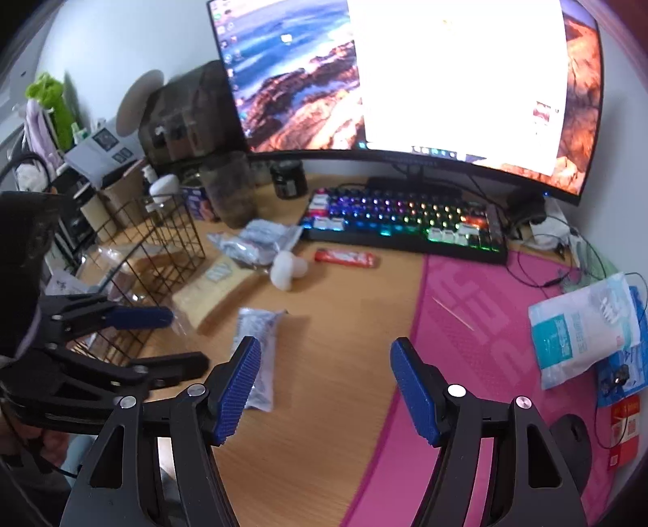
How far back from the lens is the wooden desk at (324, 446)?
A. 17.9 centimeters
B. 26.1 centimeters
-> A
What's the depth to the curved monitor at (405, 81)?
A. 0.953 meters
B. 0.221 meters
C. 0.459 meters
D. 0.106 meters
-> B
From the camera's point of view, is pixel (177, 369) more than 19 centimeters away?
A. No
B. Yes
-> A
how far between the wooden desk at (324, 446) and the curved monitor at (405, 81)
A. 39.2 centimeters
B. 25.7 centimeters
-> A
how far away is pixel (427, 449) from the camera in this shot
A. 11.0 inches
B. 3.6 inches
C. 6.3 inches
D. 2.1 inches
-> C
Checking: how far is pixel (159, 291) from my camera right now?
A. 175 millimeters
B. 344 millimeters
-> B
